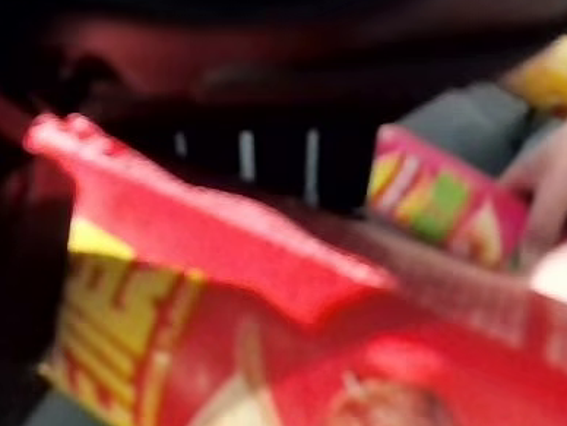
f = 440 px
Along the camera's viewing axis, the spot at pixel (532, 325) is 6.9 centimetres out.
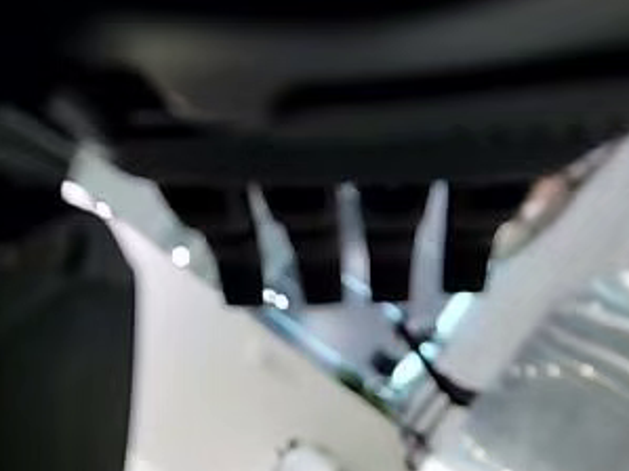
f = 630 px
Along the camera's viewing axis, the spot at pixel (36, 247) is 6.9 centimetres out.
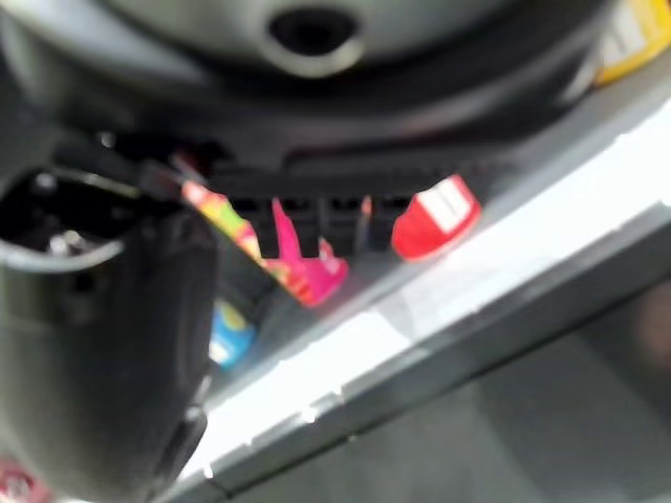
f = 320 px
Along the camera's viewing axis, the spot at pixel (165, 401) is 7.1 centimetres out.
